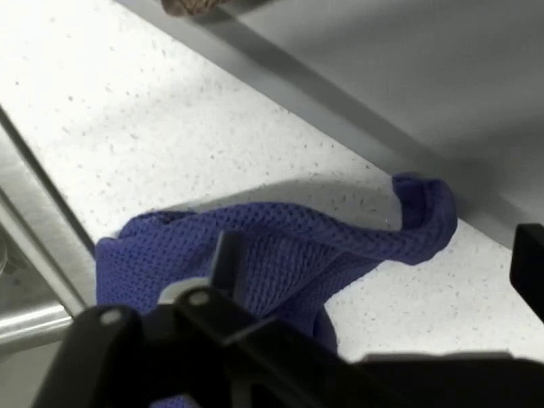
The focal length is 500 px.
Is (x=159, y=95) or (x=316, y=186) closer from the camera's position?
(x=159, y=95)

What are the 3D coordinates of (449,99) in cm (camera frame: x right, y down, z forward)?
(9.3, -5.5, 25.7)

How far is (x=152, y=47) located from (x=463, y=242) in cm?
21.5

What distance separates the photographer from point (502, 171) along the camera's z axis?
27.9 centimetres

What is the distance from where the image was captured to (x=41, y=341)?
0.509 m

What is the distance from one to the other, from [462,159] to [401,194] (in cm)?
4.3

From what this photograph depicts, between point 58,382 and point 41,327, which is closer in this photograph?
point 58,382

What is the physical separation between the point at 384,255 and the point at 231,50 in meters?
0.124

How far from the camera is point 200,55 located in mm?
251

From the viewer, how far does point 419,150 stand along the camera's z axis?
0.269m

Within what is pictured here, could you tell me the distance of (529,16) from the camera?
233mm

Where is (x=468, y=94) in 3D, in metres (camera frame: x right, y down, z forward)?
(0.102, -0.057, 0.255)

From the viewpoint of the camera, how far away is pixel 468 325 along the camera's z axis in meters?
0.348

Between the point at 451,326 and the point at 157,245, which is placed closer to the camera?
the point at 157,245

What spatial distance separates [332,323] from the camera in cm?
34.9

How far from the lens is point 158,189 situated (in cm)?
29.4

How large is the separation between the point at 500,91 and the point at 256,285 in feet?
0.541

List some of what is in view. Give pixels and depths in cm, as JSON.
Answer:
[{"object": "purple cloth", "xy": [281, 244], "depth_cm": 26.9}]
